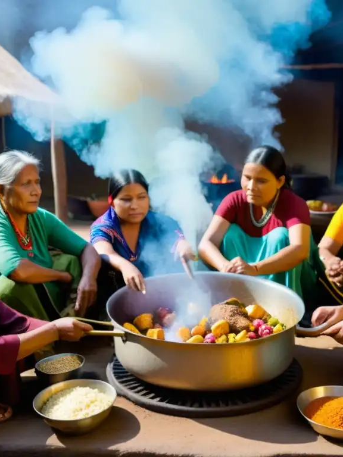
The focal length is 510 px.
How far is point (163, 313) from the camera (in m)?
3.266
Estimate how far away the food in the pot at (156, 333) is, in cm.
277.9
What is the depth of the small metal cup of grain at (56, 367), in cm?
297.1
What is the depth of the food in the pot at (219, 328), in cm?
285.4
